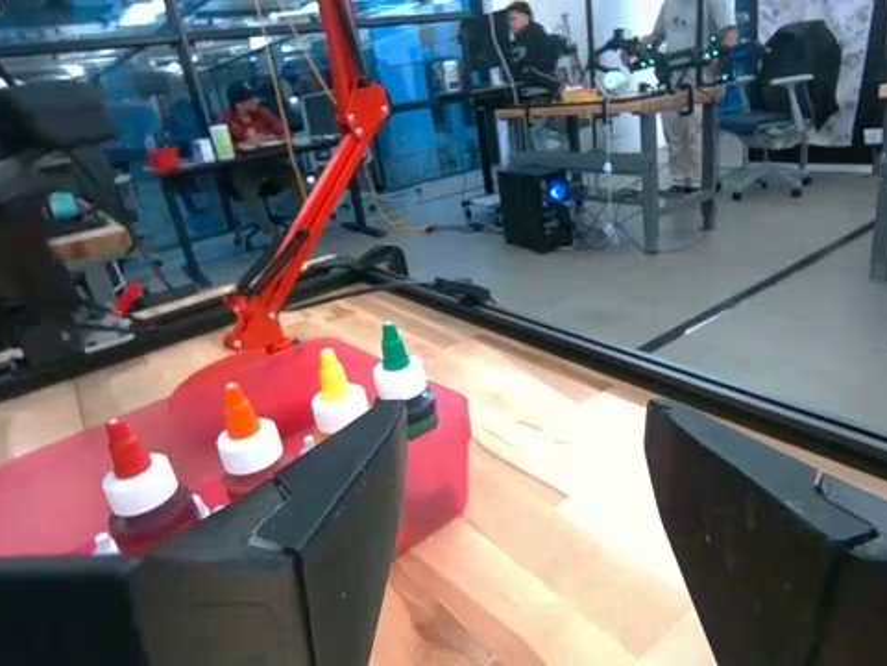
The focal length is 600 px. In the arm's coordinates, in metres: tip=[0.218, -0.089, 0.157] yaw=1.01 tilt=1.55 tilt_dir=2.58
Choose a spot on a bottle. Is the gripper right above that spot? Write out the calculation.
Bottle: at (154, 507)
Spot straight below the gripper: below the picture
Error right in the picture ≈ -0.168 m
Error up in the picture ≈ 0.117 m
Picture right, in the arm's axes = (cos(yaw), sin(yaw)) = (cos(1.01), sin(1.01)) = (0.532, 0.847)
Picture up, in the arm's axes = (-sin(yaw), cos(yaw)) = (-0.847, 0.532)
Move = error right × picture right + error up × picture up = -0.168 × (0.532, 0.847) + 0.117 × (-0.847, 0.532) = (-0.188, -0.080) m
Goal = tip + move = (0.218, -0.089) + (-0.188, -0.080) = (0.030, -0.169) m
Length of the move = √((-0.188)² + (-0.080)²) = 0.204 m
Lined up (within 0.02 m)? 0.204 ≥ 0.02, so no
